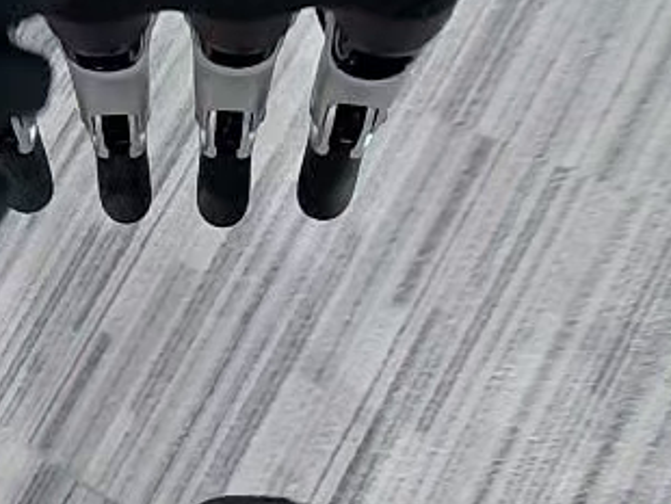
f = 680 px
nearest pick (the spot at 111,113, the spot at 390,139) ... The spot at 111,113
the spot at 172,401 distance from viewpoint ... 606 mm
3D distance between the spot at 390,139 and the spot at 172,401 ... 319 mm
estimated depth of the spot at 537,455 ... 611 mm
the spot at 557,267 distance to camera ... 657 mm
